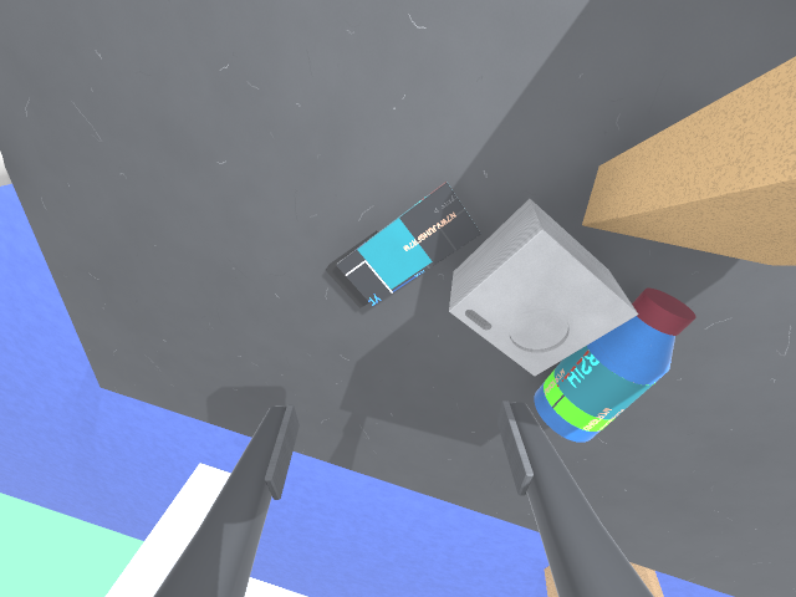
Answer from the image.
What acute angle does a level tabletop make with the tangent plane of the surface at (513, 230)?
about 90°
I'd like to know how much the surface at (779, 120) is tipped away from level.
about 90°
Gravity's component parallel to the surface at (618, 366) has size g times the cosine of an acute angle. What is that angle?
about 61°
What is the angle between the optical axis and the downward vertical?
about 35°
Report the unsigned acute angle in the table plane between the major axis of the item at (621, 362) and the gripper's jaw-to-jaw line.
about 73°
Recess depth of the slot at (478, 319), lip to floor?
about 1 centimeter
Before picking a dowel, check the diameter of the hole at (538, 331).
about 3 centimeters
